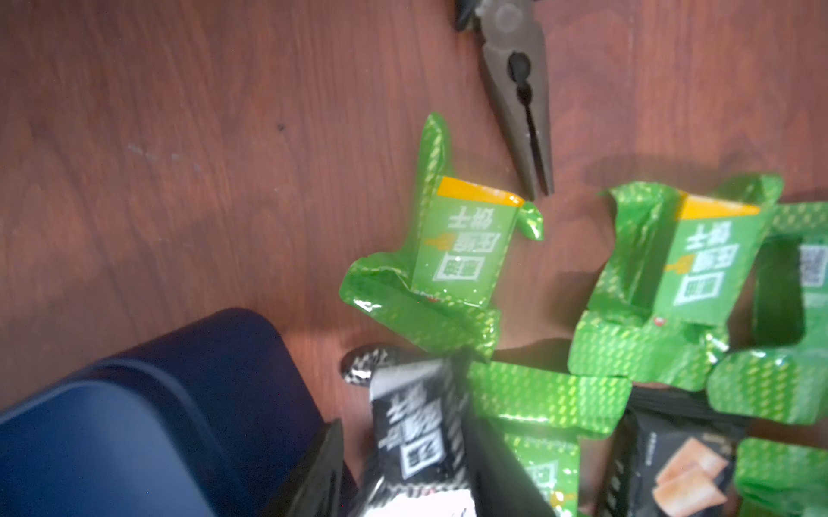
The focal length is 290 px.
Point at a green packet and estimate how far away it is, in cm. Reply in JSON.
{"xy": [651, 331], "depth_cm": 11.3}
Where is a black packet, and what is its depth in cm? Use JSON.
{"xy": [671, 421], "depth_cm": 12.3}
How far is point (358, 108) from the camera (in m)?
0.121
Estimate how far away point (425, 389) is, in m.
0.110
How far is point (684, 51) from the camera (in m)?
0.112
